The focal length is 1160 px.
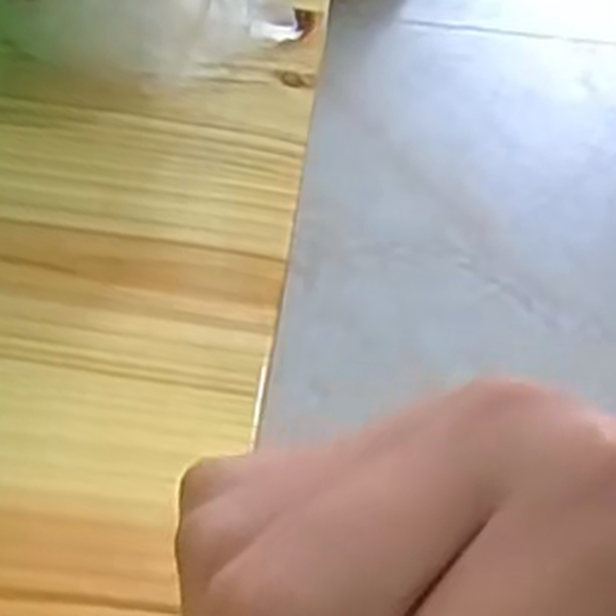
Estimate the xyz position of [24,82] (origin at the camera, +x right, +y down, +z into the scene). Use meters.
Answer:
(-0.097, -0.078, 0.394)

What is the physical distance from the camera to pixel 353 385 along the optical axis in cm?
130.9

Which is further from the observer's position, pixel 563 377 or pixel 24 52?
pixel 563 377

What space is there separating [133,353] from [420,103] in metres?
1.214

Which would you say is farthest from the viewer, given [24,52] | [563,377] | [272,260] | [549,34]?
[549,34]

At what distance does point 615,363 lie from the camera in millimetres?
1311

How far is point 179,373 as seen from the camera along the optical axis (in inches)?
12.99

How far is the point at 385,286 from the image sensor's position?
133.7 cm

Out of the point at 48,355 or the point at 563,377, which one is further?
the point at 563,377

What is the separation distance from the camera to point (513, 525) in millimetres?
147

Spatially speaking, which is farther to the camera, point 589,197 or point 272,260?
point 589,197

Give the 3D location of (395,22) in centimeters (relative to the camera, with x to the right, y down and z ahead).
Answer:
(11.7, -38.8, 160.3)

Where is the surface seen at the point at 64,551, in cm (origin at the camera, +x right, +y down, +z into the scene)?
(-6.2, 6.2, 29.3)

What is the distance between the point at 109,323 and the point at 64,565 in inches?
3.03

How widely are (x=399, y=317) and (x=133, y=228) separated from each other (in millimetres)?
972

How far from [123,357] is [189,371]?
19mm

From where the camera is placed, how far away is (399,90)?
1.504 metres

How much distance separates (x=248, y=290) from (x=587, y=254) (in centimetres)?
111.6

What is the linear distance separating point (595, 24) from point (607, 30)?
0.050 metres

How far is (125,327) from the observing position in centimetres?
33.8

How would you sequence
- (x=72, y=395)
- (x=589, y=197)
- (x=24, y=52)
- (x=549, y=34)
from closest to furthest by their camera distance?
1. (x=72, y=395)
2. (x=24, y=52)
3. (x=589, y=197)
4. (x=549, y=34)

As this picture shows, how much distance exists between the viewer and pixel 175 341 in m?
0.338

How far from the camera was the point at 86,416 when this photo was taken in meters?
0.317
